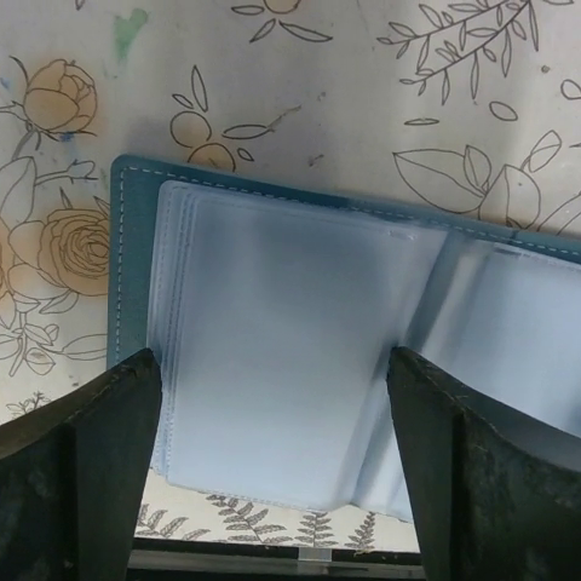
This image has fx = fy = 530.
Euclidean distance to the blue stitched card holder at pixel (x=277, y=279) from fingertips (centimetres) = 2.7
